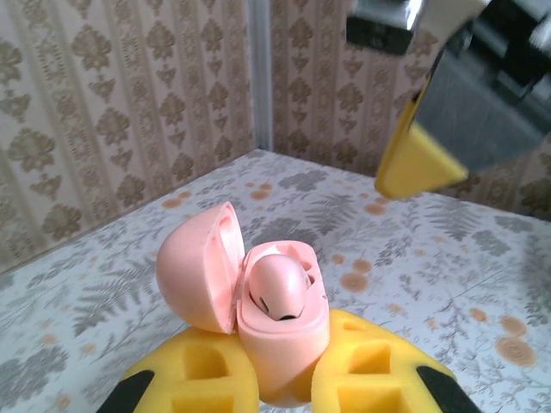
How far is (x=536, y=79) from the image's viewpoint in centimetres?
14.8

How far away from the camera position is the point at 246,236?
0.592m

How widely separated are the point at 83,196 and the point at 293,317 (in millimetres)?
662

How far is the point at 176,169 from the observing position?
0.781 meters

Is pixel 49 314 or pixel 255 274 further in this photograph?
pixel 49 314

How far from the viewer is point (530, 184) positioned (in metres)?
0.659

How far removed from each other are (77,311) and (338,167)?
2.222 feet

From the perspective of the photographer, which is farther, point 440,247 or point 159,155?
point 159,155

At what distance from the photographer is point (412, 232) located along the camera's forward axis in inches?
23.35

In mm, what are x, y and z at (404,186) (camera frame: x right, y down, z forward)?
(65, -11, 174)

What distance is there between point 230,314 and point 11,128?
59.9cm

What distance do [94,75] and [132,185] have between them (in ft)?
0.723

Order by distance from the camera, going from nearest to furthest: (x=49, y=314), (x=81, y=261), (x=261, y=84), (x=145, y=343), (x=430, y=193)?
(x=145, y=343)
(x=49, y=314)
(x=81, y=261)
(x=430, y=193)
(x=261, y=84)

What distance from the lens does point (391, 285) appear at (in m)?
0.482

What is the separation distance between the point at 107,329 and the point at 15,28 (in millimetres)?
441

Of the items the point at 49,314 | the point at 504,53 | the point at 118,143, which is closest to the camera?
the point at 504,53

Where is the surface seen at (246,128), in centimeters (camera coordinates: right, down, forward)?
(-9.0, -22.2, 95.1)

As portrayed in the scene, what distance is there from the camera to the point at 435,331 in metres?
0.411

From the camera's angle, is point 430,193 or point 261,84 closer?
point 430,193

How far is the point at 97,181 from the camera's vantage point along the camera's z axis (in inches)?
24.92

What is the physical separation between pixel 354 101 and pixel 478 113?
69.0 cm

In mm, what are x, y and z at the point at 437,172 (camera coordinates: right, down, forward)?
(75, -16, 157)

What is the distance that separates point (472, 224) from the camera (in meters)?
0.611
